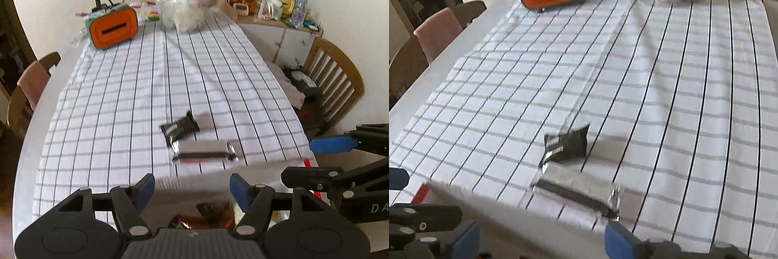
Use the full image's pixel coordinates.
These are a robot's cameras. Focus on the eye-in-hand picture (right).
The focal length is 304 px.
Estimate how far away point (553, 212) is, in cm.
38.5
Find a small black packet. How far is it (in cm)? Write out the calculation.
Pixel: (566, 144)
Edges: (561, 132), (568, 161)
Apparent size = sqrt((568 - 561)**2 + (161 - 132)**2) = 30 px
Physical size ~ 4.1 cm
Depth = focal length * physical size / apparent size = 304 * 4.1 / 30 = 41.5 cm
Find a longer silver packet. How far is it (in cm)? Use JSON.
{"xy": [579, 187], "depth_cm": 37.2}
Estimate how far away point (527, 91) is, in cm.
55.2
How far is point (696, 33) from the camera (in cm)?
52.4
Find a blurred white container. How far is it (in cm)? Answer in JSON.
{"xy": [485, 203], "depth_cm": 29.4}
